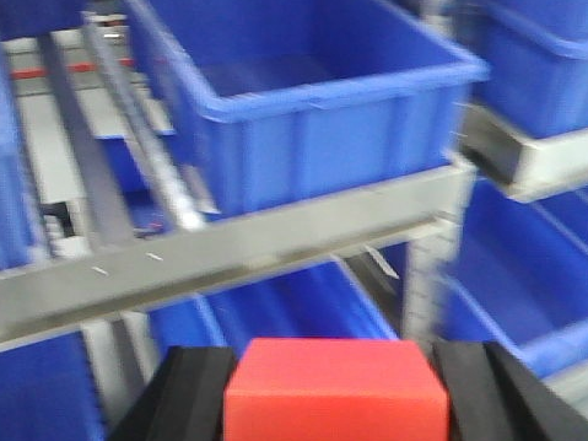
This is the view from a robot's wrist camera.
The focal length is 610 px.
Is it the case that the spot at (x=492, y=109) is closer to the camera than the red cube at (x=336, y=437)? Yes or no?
no
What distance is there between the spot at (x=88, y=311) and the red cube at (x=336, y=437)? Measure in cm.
63.4 cm
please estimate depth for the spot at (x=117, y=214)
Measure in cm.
72.7 cm
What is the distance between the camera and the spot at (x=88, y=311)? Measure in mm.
680 mm
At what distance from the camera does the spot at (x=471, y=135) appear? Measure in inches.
40.3 in
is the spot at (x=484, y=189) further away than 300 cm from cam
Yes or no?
no
